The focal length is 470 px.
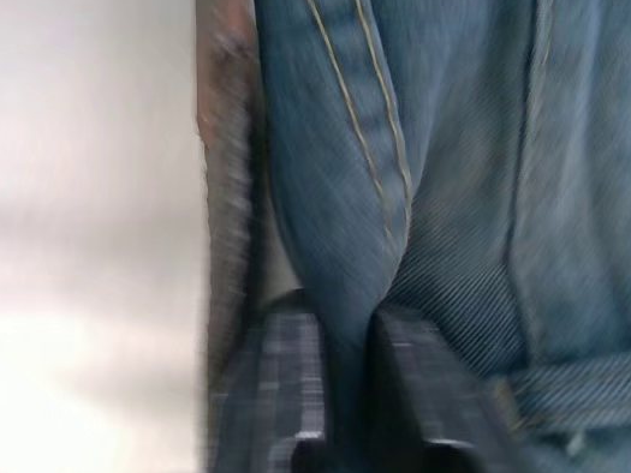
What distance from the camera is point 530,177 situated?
9.7cm

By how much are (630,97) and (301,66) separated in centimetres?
7.3

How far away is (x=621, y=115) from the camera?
0.101m

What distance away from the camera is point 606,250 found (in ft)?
0.330

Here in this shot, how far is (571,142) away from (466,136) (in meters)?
0.024

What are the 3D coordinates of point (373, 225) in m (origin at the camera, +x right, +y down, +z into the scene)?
(0.010, -0.002, 0.079)

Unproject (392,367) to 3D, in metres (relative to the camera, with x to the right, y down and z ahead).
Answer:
(0.011, 0.019, 0.068)

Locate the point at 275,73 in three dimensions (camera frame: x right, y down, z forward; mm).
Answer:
(-7, -27, 78)

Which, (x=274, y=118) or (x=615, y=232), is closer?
(x=274, y=118)

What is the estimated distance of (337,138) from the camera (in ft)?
0.253

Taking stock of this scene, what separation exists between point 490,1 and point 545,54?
0.015 meters

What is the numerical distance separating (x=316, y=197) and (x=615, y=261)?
69 millimetres

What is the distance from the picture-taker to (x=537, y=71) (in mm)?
96

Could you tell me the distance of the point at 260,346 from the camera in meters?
0.068

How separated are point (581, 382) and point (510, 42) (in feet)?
0.228

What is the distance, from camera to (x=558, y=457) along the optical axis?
88 millimetres

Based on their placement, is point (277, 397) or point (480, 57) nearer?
point (277, 397)

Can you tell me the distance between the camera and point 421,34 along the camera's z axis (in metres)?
0.086

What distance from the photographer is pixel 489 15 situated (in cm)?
9.4

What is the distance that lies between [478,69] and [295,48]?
0.130ft

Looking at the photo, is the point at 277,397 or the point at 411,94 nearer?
the point at 277,397
